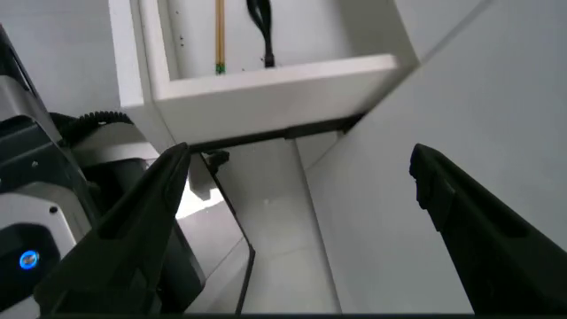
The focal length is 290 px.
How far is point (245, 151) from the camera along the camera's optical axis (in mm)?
765

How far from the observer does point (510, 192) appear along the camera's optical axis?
200 mm

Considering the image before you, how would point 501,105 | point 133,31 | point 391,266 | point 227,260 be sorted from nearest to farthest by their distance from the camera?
point 501,105 → point 133,31 → point 391,266 → point 227,260

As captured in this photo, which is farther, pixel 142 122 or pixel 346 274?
pixel 346 274

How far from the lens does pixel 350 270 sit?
1.659ft

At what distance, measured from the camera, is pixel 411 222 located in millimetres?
315

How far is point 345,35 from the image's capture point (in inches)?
18.98

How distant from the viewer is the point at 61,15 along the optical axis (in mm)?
843

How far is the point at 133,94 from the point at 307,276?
601 mm

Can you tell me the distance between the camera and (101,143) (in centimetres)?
50.1

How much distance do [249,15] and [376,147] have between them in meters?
0.304

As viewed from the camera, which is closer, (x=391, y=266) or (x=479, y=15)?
(x=479, y=15)

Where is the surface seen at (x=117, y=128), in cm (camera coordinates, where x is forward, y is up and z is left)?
(51.3, 6.0, 28.6)

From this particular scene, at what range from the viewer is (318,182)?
0.574 m

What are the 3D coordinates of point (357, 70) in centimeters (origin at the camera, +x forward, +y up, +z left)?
(31.1, 9.9, -8.6)

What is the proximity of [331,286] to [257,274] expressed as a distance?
0.602ft

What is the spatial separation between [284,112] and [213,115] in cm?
9.2

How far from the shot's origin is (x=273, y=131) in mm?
427

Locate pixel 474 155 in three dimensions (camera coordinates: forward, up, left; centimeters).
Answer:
(22.2, 0.5, -15.4)

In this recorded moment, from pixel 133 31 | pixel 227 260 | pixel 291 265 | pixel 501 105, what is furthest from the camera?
pixel 291 265

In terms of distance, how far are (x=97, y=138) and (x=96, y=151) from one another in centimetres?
2.4

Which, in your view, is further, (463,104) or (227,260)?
(227,260)
